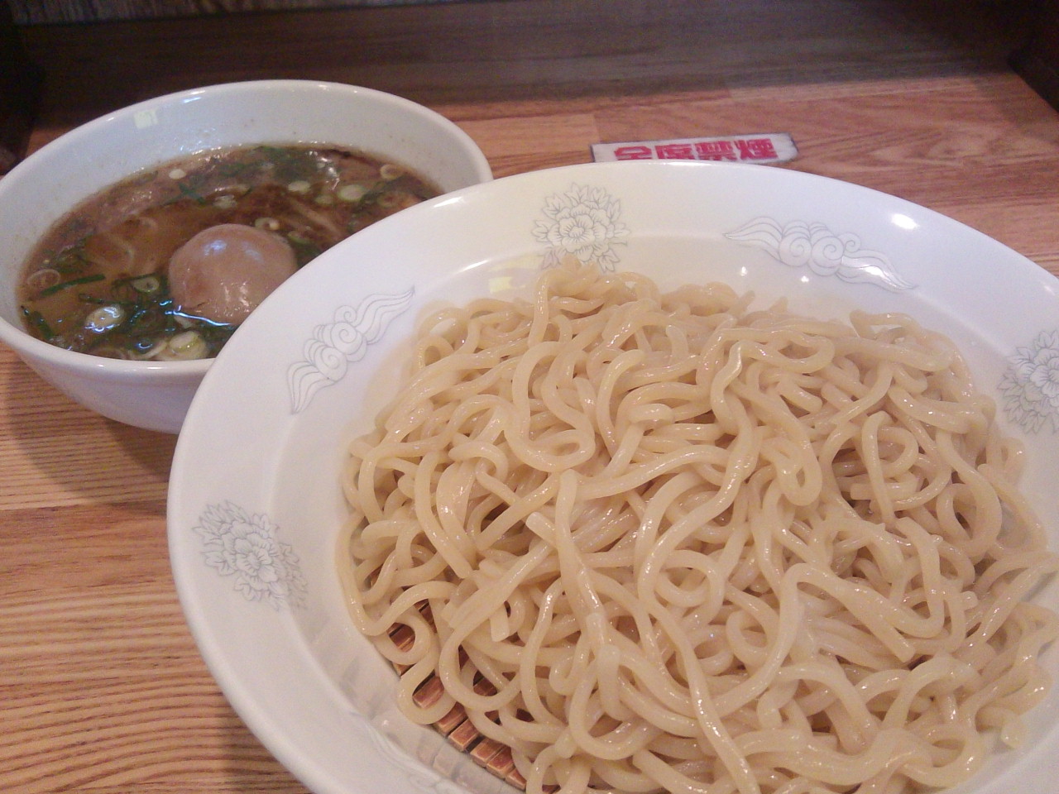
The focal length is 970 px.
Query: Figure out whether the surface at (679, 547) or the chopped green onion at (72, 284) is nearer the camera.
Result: the surface at (679, 547)
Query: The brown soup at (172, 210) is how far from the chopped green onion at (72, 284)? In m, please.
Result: 0.05 metres
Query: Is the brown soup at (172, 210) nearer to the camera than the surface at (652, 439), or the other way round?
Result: the surface at (652, 439)
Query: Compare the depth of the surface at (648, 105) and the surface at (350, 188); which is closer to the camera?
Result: the surface at (350, 188)
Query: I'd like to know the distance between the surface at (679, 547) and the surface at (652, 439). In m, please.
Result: 0.03 metres
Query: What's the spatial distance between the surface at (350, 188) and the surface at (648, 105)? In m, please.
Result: 0.16 metres
